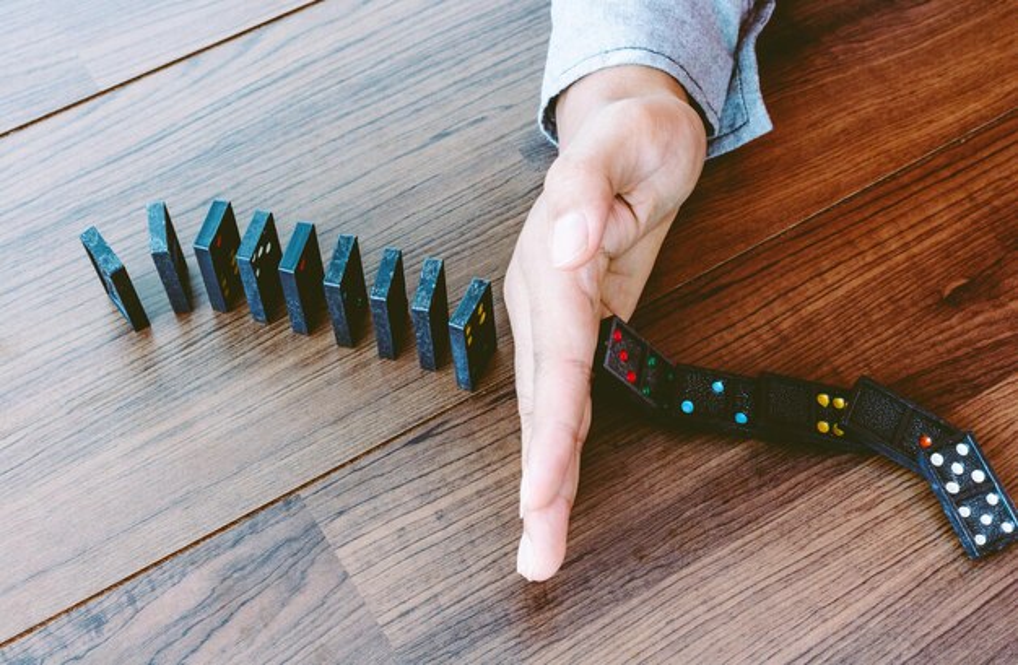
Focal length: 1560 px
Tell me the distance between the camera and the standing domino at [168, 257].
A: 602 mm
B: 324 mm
A
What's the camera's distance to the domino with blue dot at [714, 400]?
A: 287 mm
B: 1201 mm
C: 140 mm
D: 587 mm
D
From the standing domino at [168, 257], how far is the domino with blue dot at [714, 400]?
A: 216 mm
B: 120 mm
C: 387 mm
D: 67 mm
A
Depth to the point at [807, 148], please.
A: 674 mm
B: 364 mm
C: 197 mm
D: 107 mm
A
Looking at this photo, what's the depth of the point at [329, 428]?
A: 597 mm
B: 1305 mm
A
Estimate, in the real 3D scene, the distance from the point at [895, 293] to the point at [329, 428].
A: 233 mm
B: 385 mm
A
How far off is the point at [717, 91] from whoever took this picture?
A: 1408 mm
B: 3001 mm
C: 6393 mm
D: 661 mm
D
